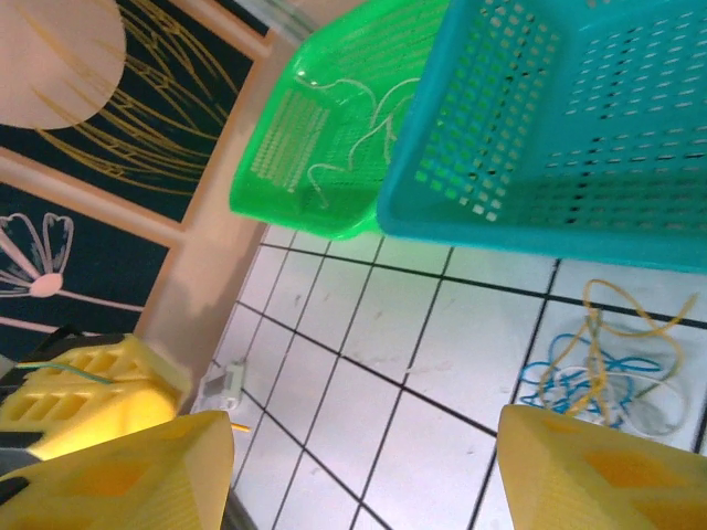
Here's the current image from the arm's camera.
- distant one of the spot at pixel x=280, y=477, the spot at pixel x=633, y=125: spot at pixel x=280, y=477
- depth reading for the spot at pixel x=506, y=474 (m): 0.088
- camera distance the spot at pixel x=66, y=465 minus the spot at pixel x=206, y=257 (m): -0.675
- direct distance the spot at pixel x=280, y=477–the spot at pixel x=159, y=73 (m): 0.605
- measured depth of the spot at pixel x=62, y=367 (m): 0.163
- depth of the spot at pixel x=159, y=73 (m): 0.668
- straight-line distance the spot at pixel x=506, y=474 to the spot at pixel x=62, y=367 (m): 0.159
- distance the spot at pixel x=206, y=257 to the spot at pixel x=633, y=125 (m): 0.635
